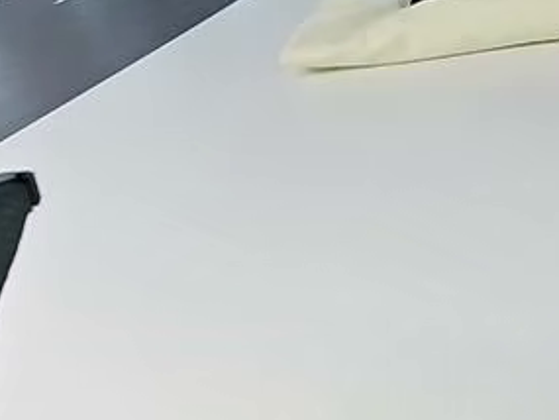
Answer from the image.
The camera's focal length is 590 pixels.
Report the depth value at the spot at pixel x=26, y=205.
The depth is 10.2 centimeters.
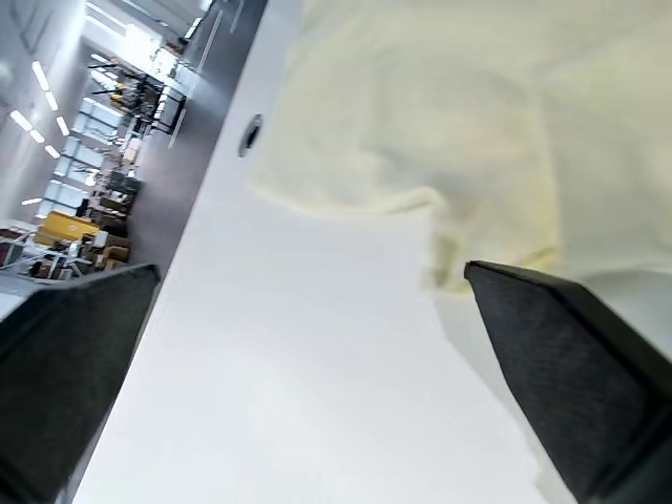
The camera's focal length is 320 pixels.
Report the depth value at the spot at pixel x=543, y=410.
The depth is 6.7 centimeters.
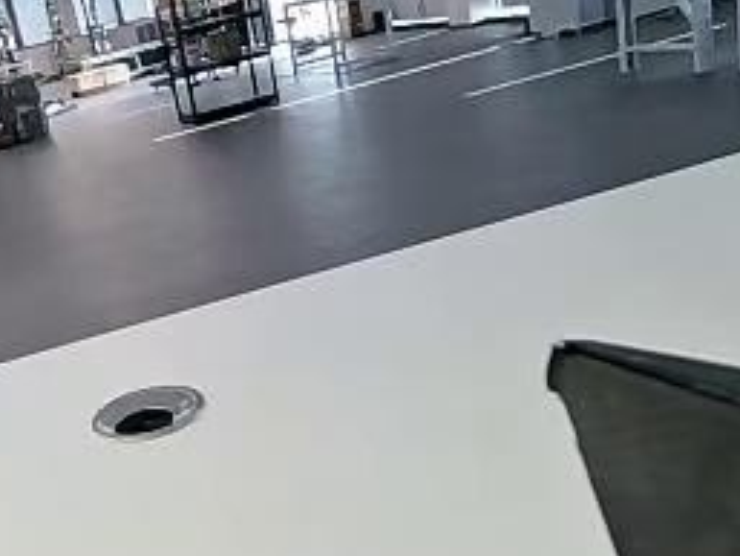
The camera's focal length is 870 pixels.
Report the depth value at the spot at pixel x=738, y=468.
The depth is 7.2 centimeters.
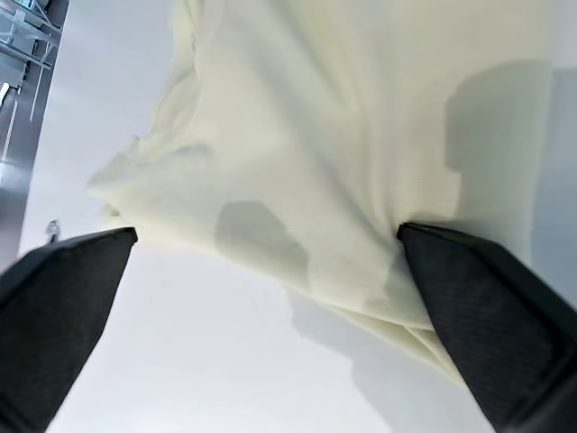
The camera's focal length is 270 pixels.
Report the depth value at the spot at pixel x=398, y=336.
The depth is 8.2 centimeters.
